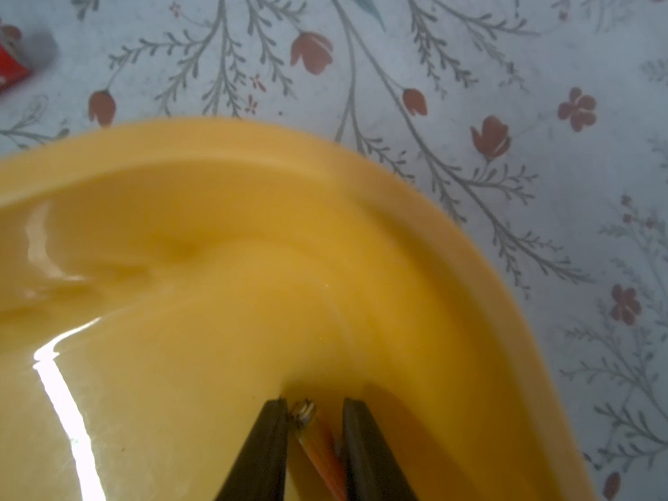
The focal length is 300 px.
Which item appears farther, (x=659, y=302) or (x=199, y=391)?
(x=659, y=302)

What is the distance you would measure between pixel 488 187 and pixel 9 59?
0.545ft

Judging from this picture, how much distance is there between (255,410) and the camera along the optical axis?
9.8 cm

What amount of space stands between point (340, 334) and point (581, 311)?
0.097 m

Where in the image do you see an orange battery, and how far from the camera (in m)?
(318, 444), 0.100 m

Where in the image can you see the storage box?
(212, 243)

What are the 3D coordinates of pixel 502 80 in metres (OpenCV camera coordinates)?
(0.067, -0.063, 0.126)

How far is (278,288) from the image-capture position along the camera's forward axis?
0.103 meters

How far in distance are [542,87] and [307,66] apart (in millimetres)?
96

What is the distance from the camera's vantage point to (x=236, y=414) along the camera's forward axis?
9.6 cm

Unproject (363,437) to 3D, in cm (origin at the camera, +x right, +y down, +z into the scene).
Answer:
(0.7, 4.4, 7.8)

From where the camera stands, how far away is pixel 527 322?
0.122 metres

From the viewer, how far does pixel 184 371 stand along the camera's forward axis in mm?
94

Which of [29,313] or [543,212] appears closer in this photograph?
[29,313]

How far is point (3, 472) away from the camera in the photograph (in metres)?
0.086

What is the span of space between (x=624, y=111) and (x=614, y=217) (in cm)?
4.3

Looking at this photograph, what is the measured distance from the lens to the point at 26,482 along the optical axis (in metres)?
0.087

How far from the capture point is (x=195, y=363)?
0.094 metres

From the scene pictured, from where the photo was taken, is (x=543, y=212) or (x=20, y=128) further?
(x=543, y=212)
